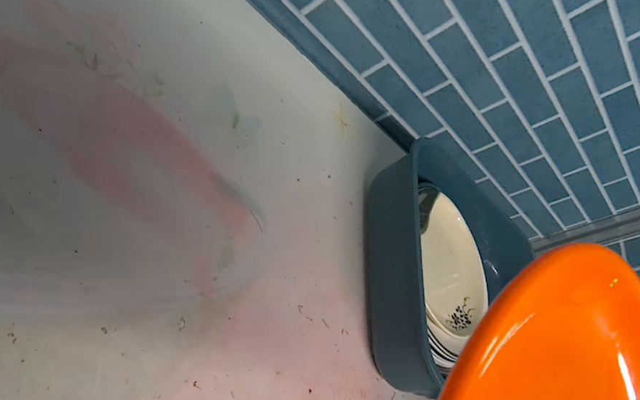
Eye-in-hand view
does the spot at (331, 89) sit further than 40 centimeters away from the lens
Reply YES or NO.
YES
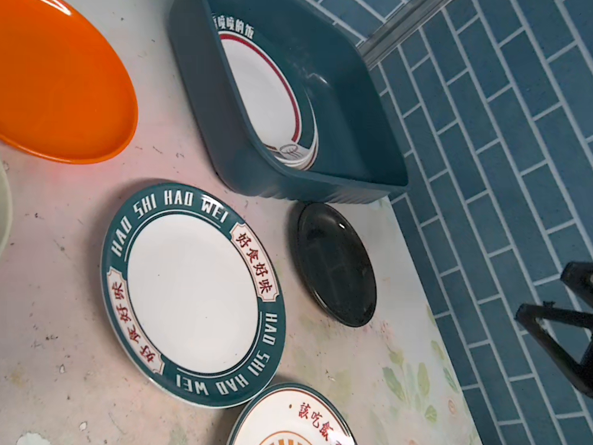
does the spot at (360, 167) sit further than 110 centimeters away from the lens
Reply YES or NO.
NO
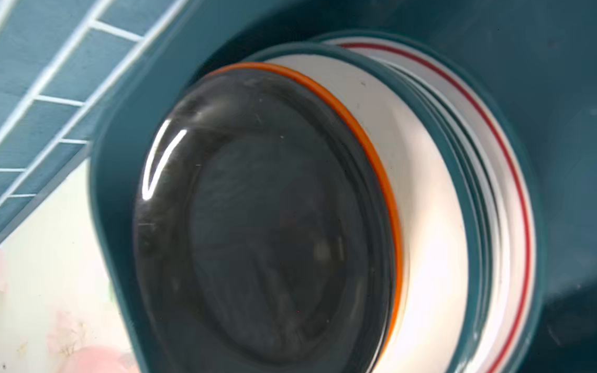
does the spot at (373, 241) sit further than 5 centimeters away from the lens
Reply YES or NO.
YES
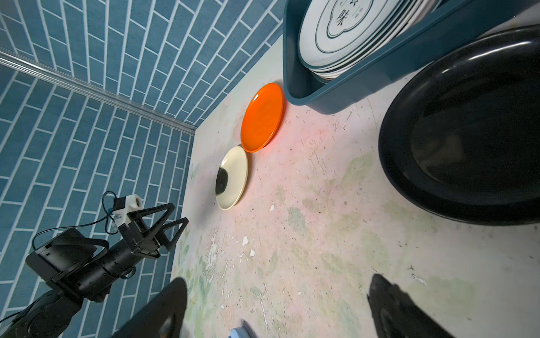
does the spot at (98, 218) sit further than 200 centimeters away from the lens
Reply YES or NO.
NO
